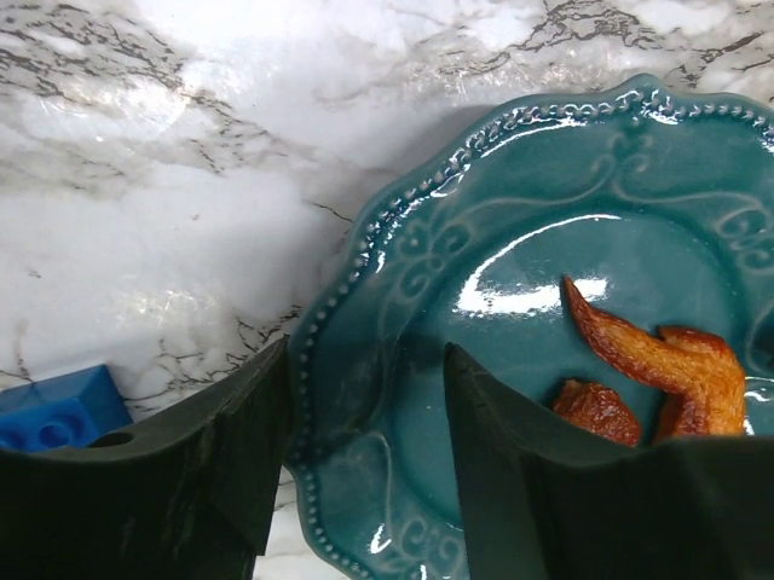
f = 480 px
If this image were rotated a full 360 degrees, on which side of the food near x=653, y=364 would the block near x=55, y=412 be, left or right?
Left

Looking at a see-through print of this image from behind, is the food near x=653, y=364 to the left or right of the block near x=55, y=412?
Left

Measuring sideways from the plate near x=508, y=242, which edge of the frame, right or left, could a ruler reach in the shortest distance?
Right

